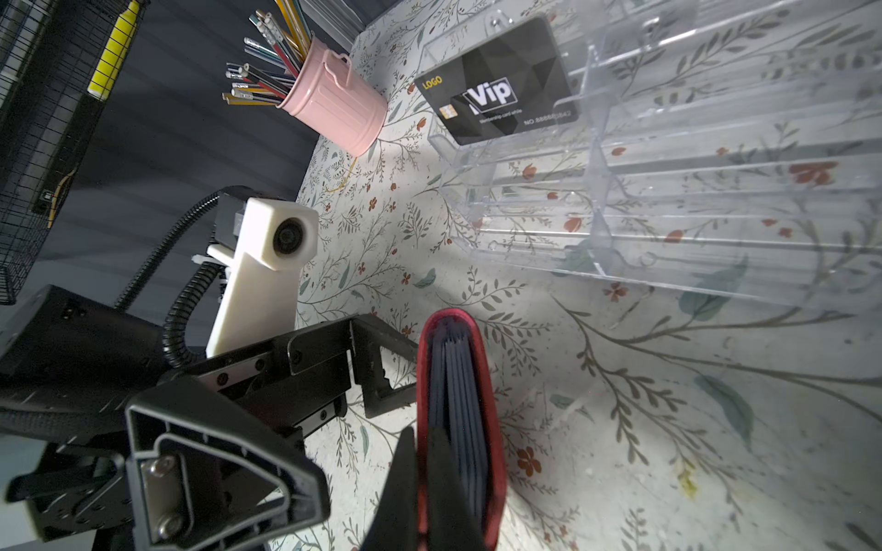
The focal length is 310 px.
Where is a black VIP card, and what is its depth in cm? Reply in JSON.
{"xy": [494, 92], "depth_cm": 17.1}
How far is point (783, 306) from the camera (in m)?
0.125
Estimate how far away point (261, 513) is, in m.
0.093
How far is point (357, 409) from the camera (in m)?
0.293
